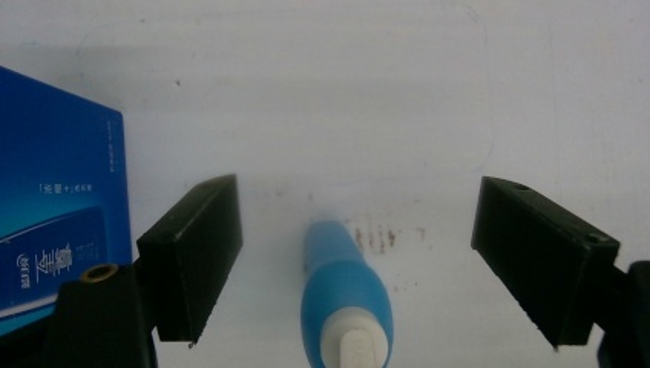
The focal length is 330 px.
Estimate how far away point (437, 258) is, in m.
0.351
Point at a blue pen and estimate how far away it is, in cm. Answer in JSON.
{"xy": [345, 315], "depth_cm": 16.2}
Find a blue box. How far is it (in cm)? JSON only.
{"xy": [63, 200], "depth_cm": 23.9}
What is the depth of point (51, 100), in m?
0.234
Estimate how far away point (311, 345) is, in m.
0.172
